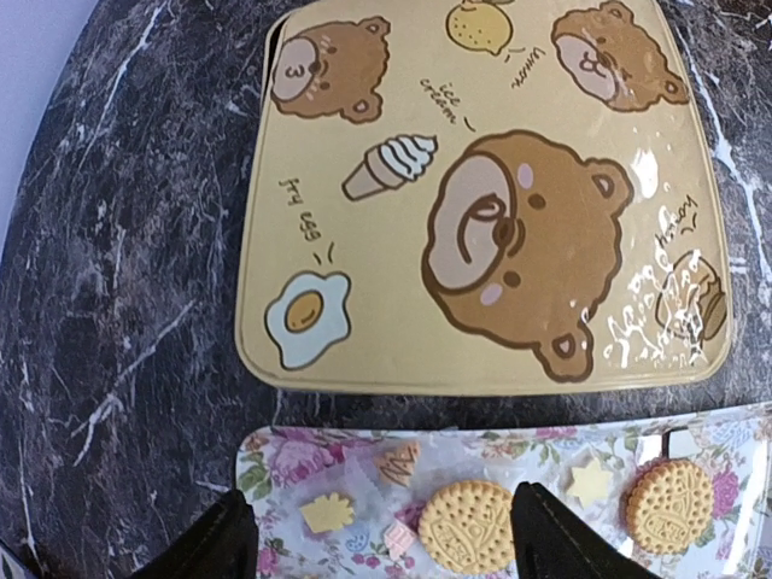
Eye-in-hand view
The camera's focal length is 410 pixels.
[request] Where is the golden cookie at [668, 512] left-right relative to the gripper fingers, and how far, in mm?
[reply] right: 133 mm
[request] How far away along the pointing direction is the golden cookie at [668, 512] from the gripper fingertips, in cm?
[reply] 2.4 cm
